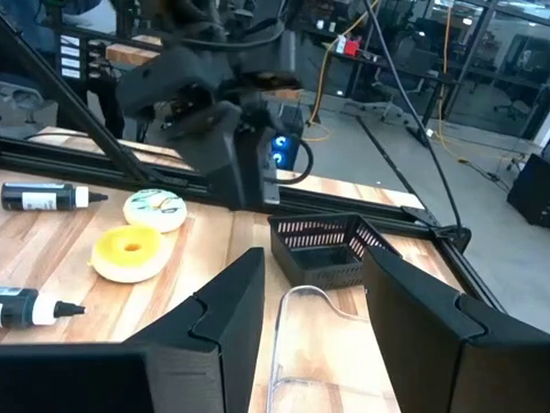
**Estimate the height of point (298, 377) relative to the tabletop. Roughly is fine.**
It's 0 cm up.

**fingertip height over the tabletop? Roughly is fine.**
I'd estimate 25 cm.

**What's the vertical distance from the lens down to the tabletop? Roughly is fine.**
The camera is at 31 cm.

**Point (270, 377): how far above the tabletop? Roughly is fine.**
It's 0 cm up.

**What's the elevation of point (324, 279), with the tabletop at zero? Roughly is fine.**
It's 2 cm up.

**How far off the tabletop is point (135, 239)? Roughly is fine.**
It's 3 cm up.

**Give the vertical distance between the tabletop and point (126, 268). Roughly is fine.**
Its height is 2 cm.

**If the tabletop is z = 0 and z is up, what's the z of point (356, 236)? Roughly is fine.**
Its height is 2 cm.

